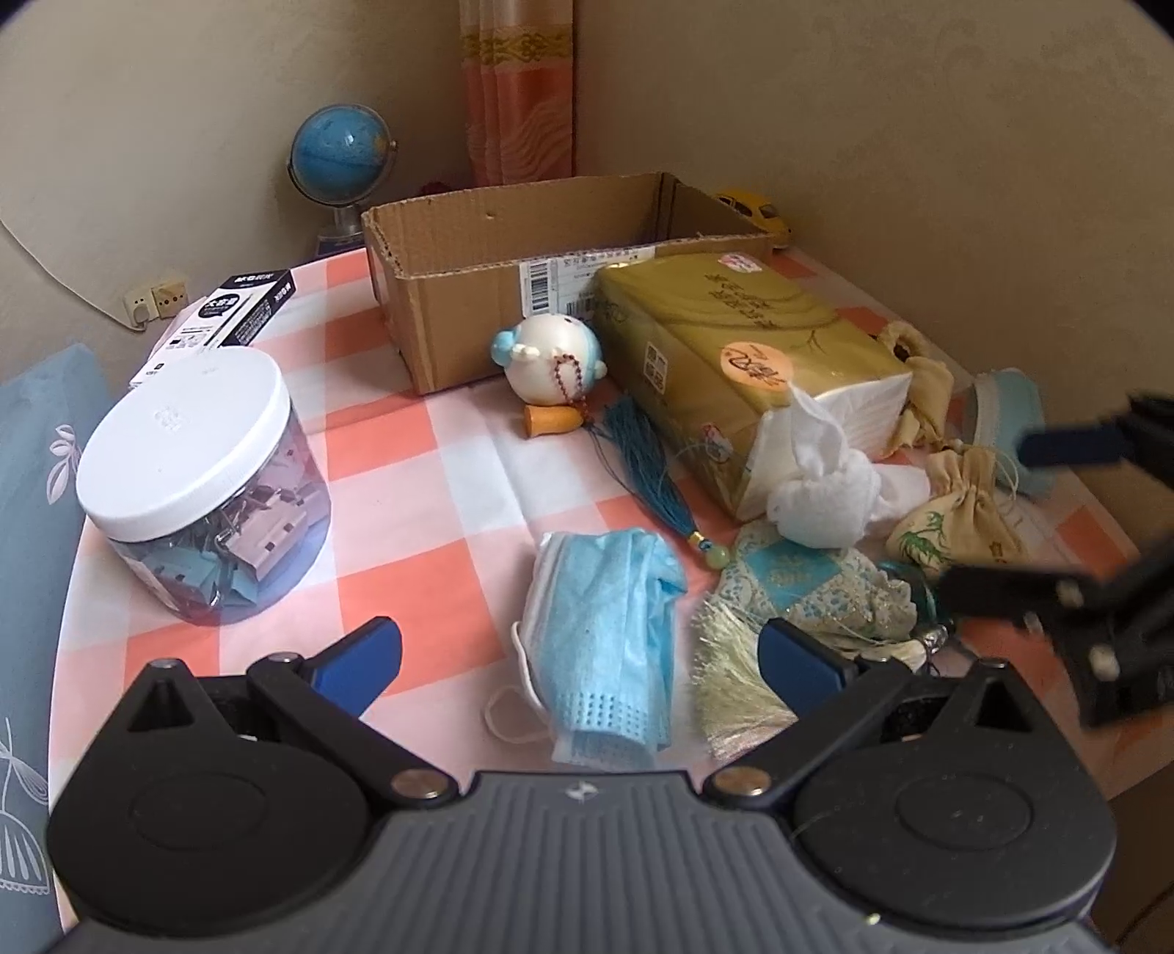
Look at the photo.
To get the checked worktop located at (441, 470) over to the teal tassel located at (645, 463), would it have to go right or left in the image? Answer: Right
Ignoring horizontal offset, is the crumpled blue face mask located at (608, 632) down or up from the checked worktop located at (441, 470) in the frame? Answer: Down
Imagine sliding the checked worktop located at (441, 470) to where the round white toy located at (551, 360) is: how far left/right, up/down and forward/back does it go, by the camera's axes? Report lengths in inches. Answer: Right 2 inches, up 2 inches, back 0 inches
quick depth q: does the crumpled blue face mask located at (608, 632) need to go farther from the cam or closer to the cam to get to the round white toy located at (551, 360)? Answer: Farther
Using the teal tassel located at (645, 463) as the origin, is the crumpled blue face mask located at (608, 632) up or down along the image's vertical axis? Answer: Down
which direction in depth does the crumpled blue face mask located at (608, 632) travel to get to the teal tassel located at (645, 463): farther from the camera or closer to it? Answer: Farther
